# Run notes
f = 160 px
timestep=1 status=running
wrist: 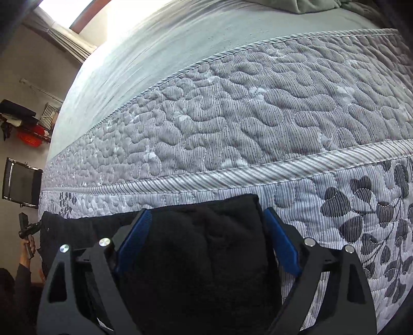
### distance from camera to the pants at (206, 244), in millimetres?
110 mm

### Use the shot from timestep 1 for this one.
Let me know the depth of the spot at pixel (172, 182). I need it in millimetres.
150 mm

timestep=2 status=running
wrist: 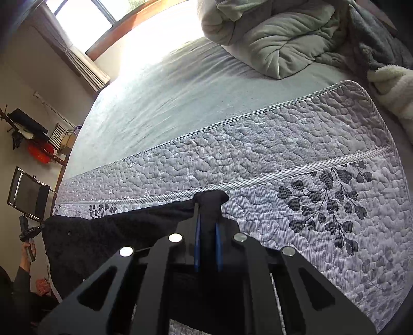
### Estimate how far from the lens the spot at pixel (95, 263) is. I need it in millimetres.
232 mm

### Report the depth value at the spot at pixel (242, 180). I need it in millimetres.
276 mm

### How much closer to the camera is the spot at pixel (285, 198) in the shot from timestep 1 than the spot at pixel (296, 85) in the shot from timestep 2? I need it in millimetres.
206 mm

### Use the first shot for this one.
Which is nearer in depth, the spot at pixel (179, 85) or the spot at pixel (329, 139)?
the spot at pixel (329, 139)

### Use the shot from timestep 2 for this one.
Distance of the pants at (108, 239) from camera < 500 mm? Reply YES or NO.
YES

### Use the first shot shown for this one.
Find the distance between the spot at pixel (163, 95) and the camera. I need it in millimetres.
200 mm

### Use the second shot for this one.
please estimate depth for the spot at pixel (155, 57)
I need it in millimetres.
929 mm

